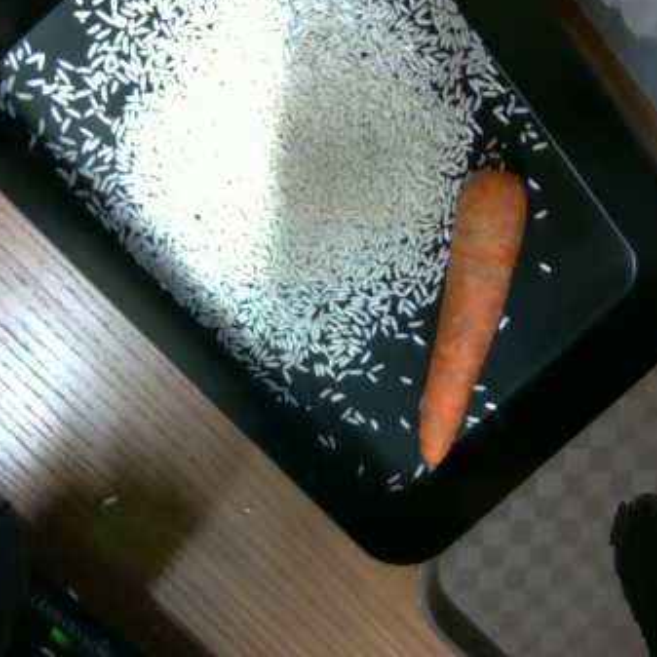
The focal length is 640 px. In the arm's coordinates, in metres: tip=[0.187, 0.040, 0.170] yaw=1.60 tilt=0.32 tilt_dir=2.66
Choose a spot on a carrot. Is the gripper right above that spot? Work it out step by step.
Carrot: pixel (492, 215)
Spot straight below the gripper: (247, 310)
Gap right in the picture ~ 0.094 m
Gap up in the picture ~ 0.041 m
Picture right, in the arm's axes = (cos(yaw), sin(yaw)) = (cos(1.60), sin(1.60)) = (-0.029, 1.000)
Picture up, in the arm's axes = (-sin(yaw), cos(yaw)) = (-1.000, -0.029)
Move = gap right * picture right + gap up * picture up = 0.094 * (-0.029, 1.000) + 0.041 * (-1.000, -0.029) = (-0.044, 0.093) m
Goal = tip + move = (0.187, 0.040) + (-0.044, 0.093) = (0.143, 0.133) m
Length of the move = sqrt((-0.044)**2 + 0.093**2) = 0.103 m
Lined up (within 0.02 m)? 0.103 >= 0.02, so no
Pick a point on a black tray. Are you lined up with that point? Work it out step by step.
Black tray: pixel (620, 299)
Spot straight below the gripper: (247, 310)
Gap right in the picture ~ 0.171 m
Gap up in the picture ~ 0.003 m
Picture right, in the arm's axes = (cos(yaw), sin(yaw)) = (cos(1.60), sin(1.60)) = (-0.029, 1.000)
Picture up, in the arm's axes = (-sin(yaw), cos(yaw)) = (-1.000, -0.029)
Move = gap right * picture right + gap up * picture up = 0.171 * (-0.029, 1.000) + 0.003 * (-1.000, -0.029) = (-0.008, 0.171) m
Goal = tip + move = (0.187, 0.040) + (-0.008, 0.171) = (0.179, 0.211) m
Length of the move = sqrt((-0.008)**2 + 0.171**2) = 0.171 m
Lined up (within 0.02 m)? 0.171 >= 0.02, so no
